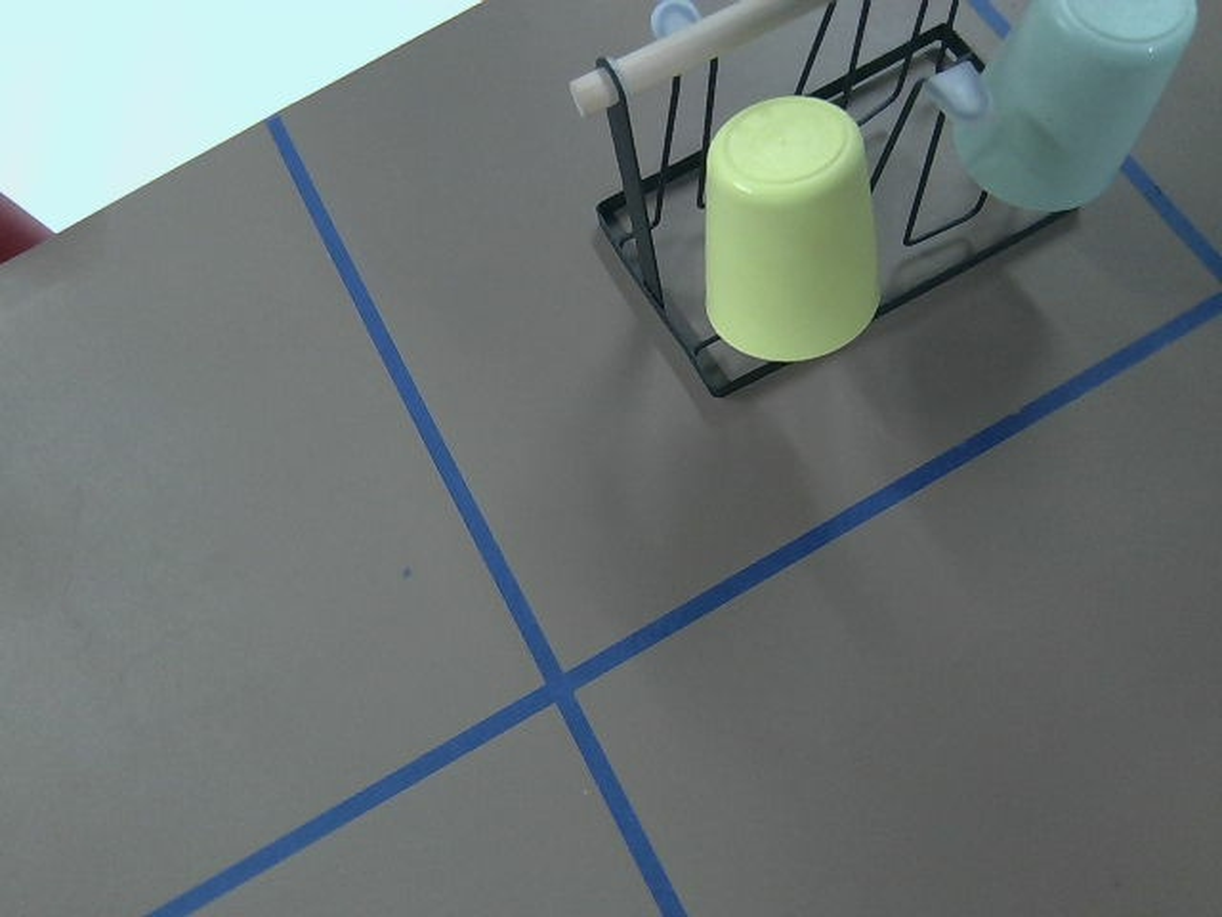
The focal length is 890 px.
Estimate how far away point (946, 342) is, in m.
0.47
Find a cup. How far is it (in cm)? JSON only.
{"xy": [791, 247], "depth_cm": 33.5}
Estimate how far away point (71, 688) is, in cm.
46.9
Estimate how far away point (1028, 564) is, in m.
0.43
